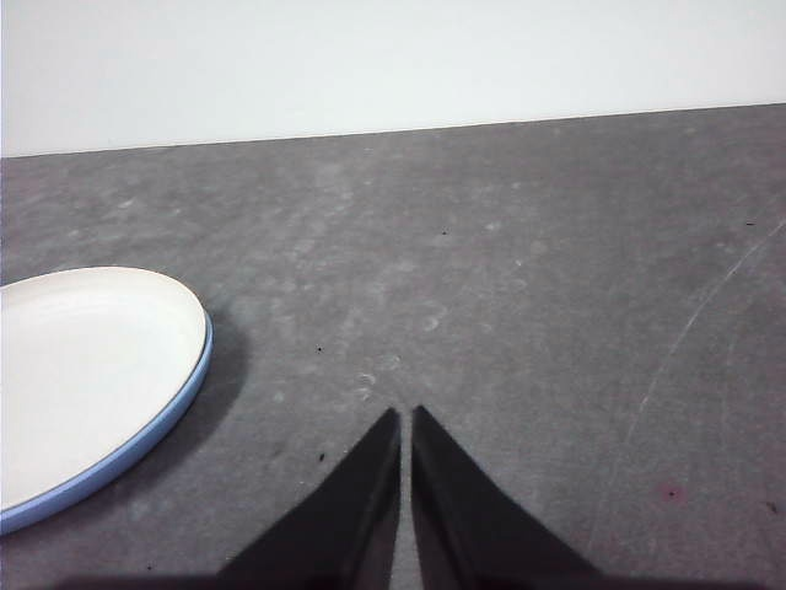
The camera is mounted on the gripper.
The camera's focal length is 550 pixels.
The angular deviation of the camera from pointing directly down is 58 degrees.
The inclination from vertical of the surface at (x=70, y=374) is 89 degrees.
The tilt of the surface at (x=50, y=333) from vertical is 67 degrees.
